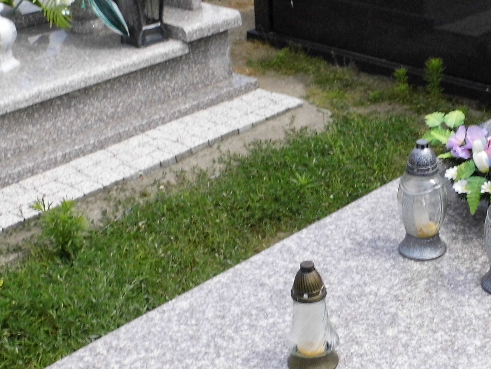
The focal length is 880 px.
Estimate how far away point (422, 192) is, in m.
2.18
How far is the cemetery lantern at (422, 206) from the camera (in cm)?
224.7
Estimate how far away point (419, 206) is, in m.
2.18
